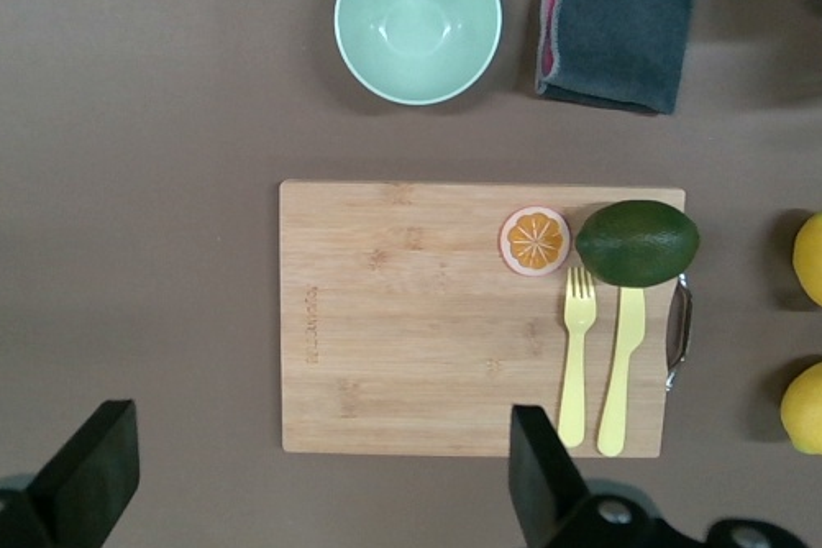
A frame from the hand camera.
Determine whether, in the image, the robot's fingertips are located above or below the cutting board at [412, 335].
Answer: Below
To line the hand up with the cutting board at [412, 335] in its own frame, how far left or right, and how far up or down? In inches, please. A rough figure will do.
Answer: Right: 2 inches, down: 4 inches
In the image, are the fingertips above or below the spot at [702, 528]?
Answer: Above
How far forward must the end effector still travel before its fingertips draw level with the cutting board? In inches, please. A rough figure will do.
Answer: 14 inches
